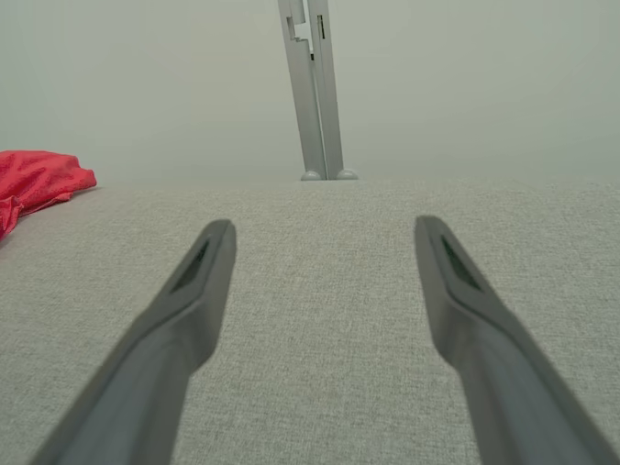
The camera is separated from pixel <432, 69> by 67.5 cm.
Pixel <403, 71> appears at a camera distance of 68.7 cm.
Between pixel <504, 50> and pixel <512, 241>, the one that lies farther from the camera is pixel <504, 50>.
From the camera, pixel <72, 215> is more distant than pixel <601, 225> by 14.4 cm.
